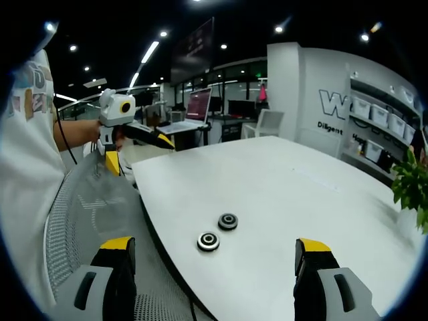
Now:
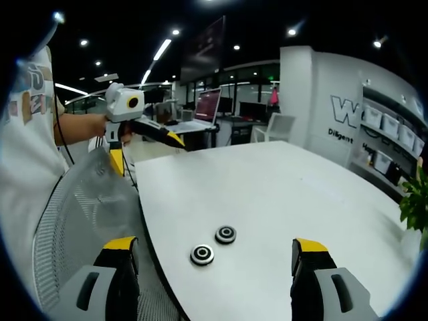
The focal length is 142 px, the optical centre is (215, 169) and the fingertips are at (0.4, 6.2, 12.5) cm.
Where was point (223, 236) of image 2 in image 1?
[225, 222]
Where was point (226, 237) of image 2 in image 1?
[228, 223]
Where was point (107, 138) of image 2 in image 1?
[102, 141]
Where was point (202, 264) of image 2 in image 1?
[208, 250]
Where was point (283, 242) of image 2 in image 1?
[283, 228]
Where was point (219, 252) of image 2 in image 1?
[223, 238]
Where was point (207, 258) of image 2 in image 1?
[213, 243]
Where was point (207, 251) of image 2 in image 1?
[213, 237]
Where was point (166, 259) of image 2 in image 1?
[174, 249]
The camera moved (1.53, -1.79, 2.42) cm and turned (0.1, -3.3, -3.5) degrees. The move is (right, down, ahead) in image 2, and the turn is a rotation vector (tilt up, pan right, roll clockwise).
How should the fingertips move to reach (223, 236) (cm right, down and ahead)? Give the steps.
Match in image 1: (225, 222)
Lens distortion: too large to triangulate
Depth ≈ 25.8 cm
Right of the camera ≈ 1.4 cm
Down from the camera ≈ 13.2 cm
Offset = (right, down, depth) − fingertips = (1.4, 13.2, 25.8) − (0.4, 6.2, 12.5) = (1.0, 7.0, 13.3) cm
Is that point where the fingertips would close? no
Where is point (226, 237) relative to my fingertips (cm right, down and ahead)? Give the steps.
Match in image 1: (228, 223)
Lens distortion: too large to triangulate
Depth ≈ 25.6 cm
Right of the camera ≈ 2.1 cm
Down from the camera ≈ 13.4 cm
Offset = (right, down, depth) − fingertips = (2.1, 13.4, 25.6) − (0.4, 6.2, 12.5) = (1.7, 7.2, 13.1) cm
Is that point where the fingertips would close? no
